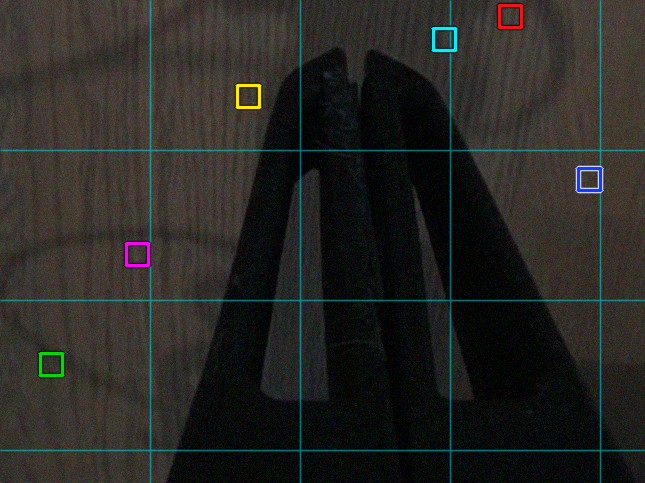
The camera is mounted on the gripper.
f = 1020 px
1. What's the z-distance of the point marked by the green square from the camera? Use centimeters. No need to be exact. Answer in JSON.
{"answer_cm": 57}
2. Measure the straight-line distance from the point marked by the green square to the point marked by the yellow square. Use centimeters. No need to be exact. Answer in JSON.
{"answer_cm": 19}
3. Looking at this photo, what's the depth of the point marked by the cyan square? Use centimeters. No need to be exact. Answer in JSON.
{"answer_cm": 49}
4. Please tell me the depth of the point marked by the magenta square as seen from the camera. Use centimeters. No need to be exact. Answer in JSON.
{"answer_cm": 54}
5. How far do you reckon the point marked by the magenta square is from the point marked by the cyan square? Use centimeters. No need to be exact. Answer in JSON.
{"answer_cm": 19}
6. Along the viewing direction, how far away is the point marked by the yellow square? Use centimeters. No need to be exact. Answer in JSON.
{"answer_cm": 50}
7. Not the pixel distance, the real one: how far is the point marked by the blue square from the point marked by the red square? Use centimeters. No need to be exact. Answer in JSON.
{"answer_cm": 10}
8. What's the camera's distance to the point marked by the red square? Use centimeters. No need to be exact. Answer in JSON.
{"answer_cm": 49}
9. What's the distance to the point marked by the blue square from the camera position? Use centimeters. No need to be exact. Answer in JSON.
{"answer_cm": 53}
